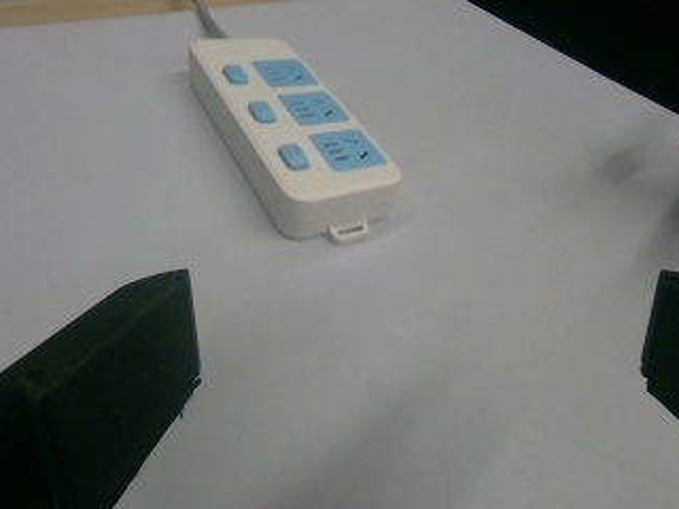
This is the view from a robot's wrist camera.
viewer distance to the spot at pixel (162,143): 0.275m
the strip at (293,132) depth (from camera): 0.257m
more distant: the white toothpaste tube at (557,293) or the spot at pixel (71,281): No white toothpaste tube in this image
